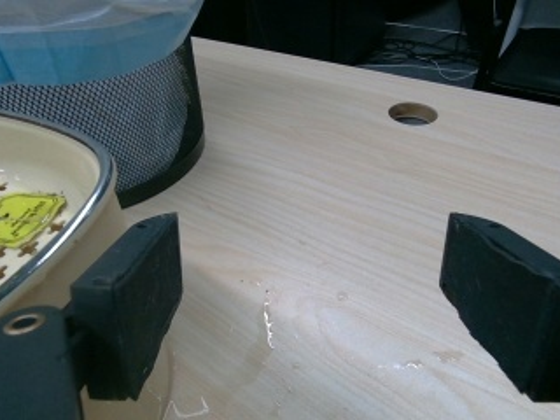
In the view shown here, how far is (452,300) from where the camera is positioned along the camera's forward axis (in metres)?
0.09

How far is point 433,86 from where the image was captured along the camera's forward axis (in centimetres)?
44.8

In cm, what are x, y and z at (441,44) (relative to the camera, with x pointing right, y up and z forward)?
(94.6, 96.6, 221.4)

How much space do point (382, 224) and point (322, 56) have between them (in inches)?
67.02

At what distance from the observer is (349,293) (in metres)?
0.24

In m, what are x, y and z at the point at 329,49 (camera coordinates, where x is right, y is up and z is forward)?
(0.233, 0.747, 1.769)

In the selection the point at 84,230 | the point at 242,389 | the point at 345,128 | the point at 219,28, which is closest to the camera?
the point at 84,230

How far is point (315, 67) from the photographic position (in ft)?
1.66

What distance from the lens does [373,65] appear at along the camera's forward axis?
2.08 m

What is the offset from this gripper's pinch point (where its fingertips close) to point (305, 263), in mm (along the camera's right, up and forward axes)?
(9, -28, 145)

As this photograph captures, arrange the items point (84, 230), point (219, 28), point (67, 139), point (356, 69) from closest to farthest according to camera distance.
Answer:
point (84, 230) → point (67, 139) → point (356, 69) → point (219, 28)

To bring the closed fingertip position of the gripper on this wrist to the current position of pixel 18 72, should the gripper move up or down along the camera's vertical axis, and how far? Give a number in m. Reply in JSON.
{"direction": "up", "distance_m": 0.085}

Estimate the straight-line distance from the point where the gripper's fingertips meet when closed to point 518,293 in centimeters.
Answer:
5.6

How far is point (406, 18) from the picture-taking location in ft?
7.46

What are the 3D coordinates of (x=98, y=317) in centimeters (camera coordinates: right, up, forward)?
(-3.1, -1.8, 6.4)

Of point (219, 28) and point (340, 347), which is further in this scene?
point (219, 28)

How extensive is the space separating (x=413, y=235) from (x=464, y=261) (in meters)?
0.19

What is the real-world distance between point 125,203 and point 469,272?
27.9 cm

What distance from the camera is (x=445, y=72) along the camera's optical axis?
1966 millimetres

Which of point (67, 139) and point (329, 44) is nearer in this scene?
point (67, 139)

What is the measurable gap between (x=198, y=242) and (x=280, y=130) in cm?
16.5

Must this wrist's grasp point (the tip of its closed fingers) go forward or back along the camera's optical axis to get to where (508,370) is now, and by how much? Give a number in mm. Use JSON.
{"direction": "back", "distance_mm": 38}

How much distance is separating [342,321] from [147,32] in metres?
0.21

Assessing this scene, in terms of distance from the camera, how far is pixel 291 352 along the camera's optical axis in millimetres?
210

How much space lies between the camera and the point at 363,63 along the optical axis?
2.10 metres

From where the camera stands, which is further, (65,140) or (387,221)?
(387,221)

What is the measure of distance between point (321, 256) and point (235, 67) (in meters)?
0.35
